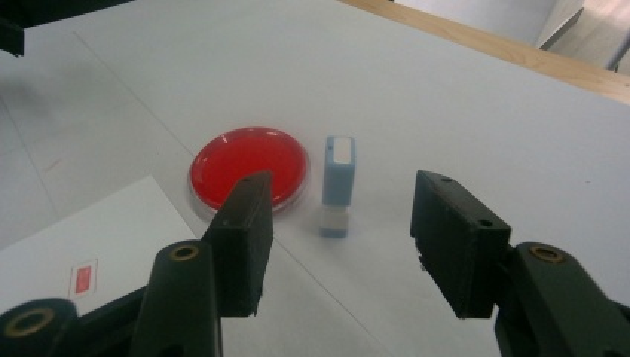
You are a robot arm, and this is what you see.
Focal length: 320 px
How far into the scene is the spot at pixel <168, 150>, counting from the camera, in centimeters? Leave out the unit.
=> 24.6
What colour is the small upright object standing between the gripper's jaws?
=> Light blue and white
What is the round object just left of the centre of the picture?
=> It is a shallow, round red dish with clear sides, resembling a petri dish.
Which is nearer to the camera, would you say: the spot at <339, 179> or the spot at pixel <501, 58>?
=> spot at <339, 179>
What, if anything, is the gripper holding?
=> Nothing; its jaws are open
For this photo, is the spot at pixel <55, 234> or the spot at pixel <333, 148> closer to the camera?
=> spot at pixel <333, 148>
Estimate the distance between the camera and the spot at pixel <387, 54>. (Unit: centimeters) Leave out the unit.
=> 34.0
